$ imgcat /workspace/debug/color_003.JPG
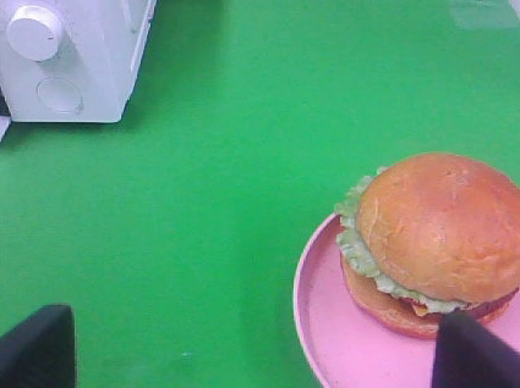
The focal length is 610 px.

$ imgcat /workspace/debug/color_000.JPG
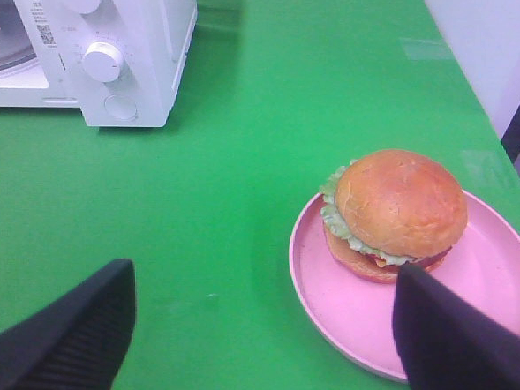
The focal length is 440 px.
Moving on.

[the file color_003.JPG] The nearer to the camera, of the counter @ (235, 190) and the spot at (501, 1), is the counter @ (235, 190).
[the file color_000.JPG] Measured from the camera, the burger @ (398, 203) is 13.4 in away.
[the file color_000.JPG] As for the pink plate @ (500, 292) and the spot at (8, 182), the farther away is the spot at (8, 182).
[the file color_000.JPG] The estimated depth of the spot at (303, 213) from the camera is 16.4 in.
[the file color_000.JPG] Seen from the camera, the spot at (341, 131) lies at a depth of 20.9 in.
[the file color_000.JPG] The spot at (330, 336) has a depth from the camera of 13.5 in.
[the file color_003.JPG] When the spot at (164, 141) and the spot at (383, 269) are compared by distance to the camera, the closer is the spot at (383, 269).
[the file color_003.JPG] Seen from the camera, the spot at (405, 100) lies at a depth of 22.0 in.
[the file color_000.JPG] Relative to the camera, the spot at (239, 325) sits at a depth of 14.6 in.
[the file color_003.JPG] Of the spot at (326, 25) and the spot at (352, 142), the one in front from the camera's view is the spot at (352, 142).
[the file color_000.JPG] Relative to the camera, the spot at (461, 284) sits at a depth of 15.5 in.
